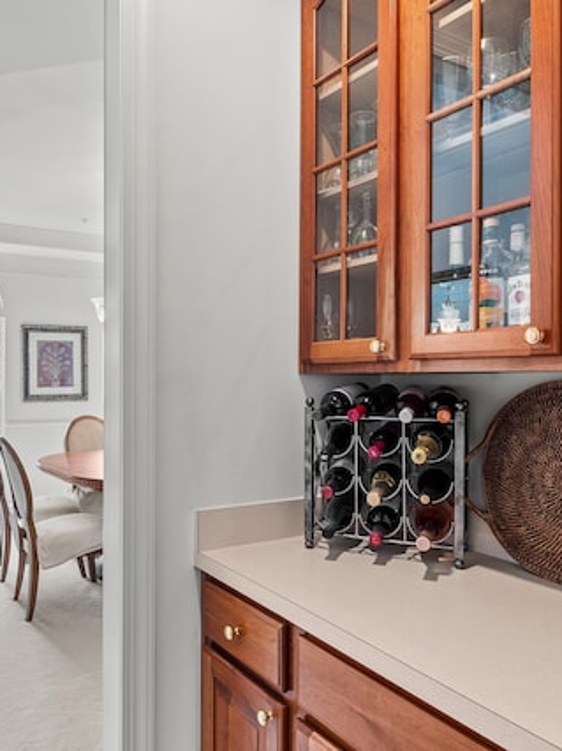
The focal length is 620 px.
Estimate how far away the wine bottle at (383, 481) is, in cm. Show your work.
Edges: (381, 461), (381, 504)
Real size ≈ 10.9 cm
Size in the image = 504 - 461 = 43 px
Depth = focal length × real size / size in the image = 620 × 10.9 / 43 = 157.2 cm
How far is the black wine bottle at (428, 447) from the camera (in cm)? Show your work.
Edges: (411, 444), (451, 444)
Real size ≈ 9.7 cm
Size in the image = 451 - 411 = 40 px
Depth = focal length × real size / size in the image = 620 × 9.7 / 40 = 150.3 cm
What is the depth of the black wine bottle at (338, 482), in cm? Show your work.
Edges: (337, 460), (337, 496)
Real size ≈ 9.4 cm
Size in the image = 496 - 460 = 36 px
Depth = focal length × real size / size in the image = 620 × 9.4 / 36 = 161.9 cm
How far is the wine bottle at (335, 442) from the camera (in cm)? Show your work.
Edges: (337, 420), (337, 457)
Real size ≈ 9.7 cm
Size in the image = 457 - 420 = 37 px
Depth = focal length × real size / size in the image = 620 × 9.7 / 37 = 162.5 cm
